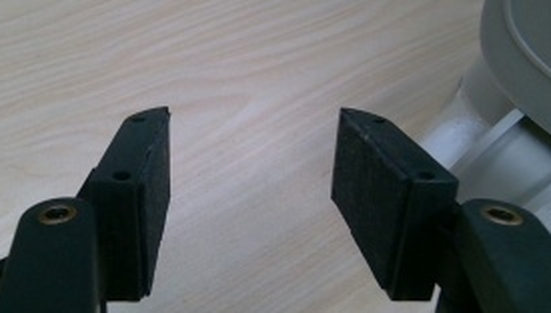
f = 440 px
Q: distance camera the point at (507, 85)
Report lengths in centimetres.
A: 12.3 centimetres
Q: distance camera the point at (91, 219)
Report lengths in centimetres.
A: 7.0 centimetres
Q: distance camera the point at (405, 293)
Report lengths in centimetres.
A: 9.1 centimetres
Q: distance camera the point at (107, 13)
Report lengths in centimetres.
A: 25.2 centimetres
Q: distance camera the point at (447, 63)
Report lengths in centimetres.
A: 28.3 centimetres
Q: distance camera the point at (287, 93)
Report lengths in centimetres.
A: 24.2 centimetres
